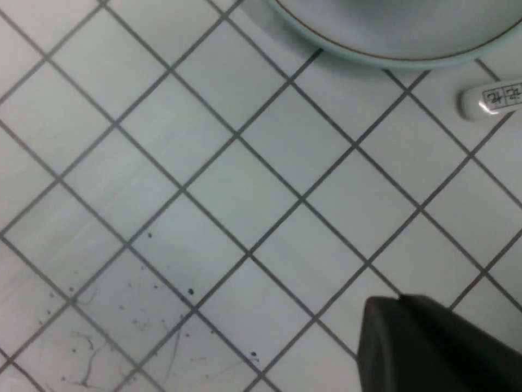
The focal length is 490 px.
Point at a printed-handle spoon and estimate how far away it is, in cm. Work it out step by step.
Pixel: (508, 98)
Edge pixels: (505, 81), (512, 110)
Size in pixels = √((512 - 505)² + (110 - 81)²) = 30 px
Actual size ≈ 1.6 cm
Depth = focal length · actual size / size in pixels = 490 · 1.6 / 30 = 26.1 cm
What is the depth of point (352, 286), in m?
0.259
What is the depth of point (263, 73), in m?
0.259
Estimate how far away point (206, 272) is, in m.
0.254
